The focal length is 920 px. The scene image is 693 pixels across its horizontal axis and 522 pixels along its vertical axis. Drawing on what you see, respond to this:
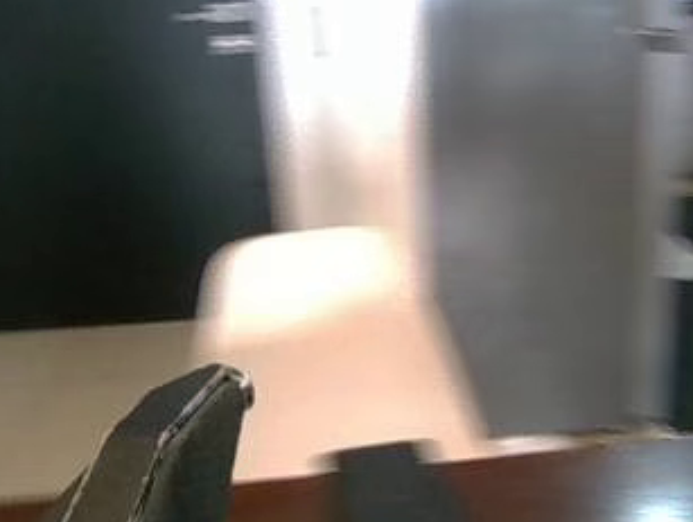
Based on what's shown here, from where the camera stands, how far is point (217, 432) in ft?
0.327

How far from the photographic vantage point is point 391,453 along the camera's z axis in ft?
2.147

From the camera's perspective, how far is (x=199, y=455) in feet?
0.308

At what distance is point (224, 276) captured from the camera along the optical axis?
3.458 ft

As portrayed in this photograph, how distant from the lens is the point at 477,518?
59.1cm

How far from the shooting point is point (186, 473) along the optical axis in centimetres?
9.0

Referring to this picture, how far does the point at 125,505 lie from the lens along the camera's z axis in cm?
8.3

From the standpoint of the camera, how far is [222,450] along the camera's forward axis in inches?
4.01

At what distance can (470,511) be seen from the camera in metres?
0.598
